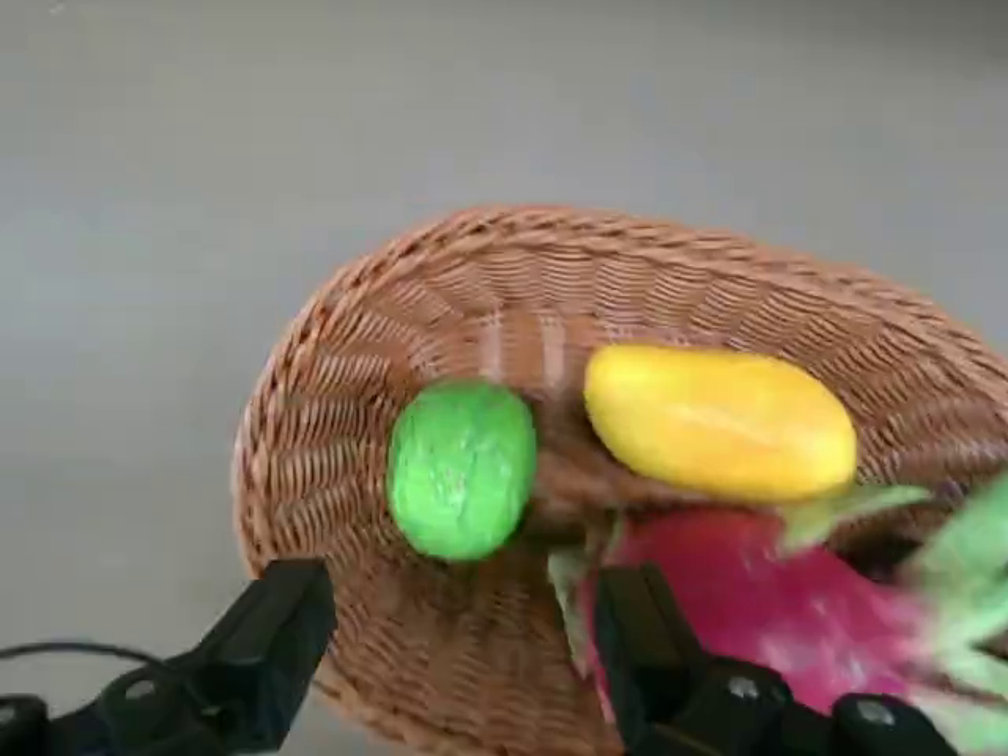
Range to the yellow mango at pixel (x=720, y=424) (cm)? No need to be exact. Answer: About 25 cm
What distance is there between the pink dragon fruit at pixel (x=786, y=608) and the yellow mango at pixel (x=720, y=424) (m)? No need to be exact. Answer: About 0.07 m
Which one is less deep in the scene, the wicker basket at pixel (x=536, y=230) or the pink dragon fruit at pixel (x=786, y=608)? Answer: The pink dragon fruit
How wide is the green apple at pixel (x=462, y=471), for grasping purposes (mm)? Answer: About 60 mm
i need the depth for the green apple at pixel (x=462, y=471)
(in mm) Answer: About 238 mm
